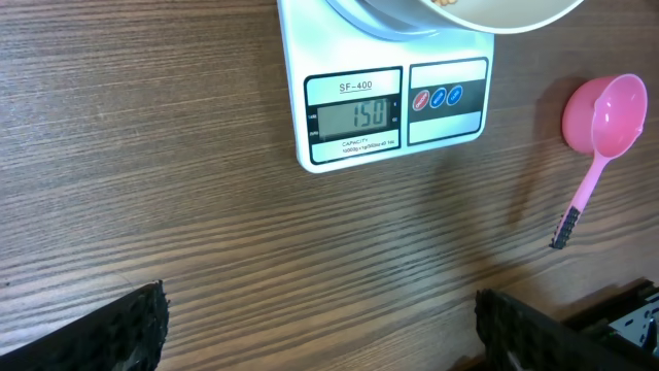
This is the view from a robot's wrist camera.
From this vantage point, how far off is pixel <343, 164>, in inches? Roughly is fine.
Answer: 9 in
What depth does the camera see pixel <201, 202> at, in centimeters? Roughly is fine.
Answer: 21 cm
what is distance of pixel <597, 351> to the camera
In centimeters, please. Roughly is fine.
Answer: 6 cm
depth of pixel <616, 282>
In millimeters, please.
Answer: 420 mm
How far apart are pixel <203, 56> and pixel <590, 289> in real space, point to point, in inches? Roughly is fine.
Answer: 19 in
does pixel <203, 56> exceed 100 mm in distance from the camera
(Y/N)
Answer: Y
